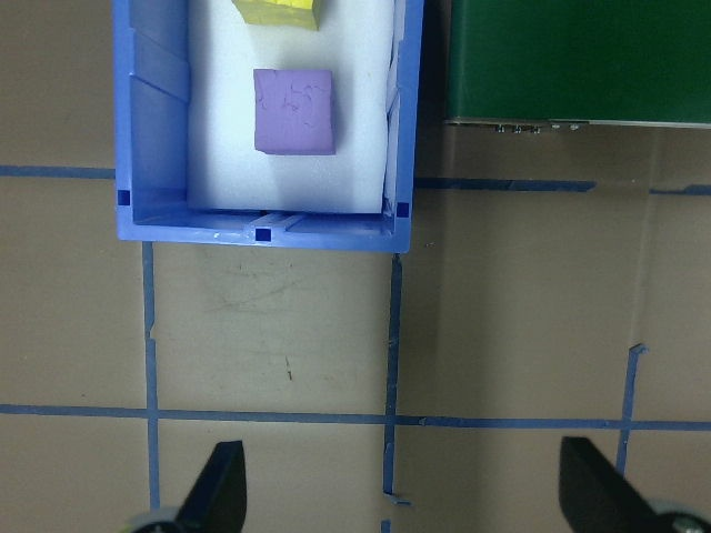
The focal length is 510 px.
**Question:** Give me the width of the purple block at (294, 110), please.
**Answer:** Probably around 0.058 meters.

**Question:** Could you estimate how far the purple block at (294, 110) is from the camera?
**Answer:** The depth is 0.384 meters.

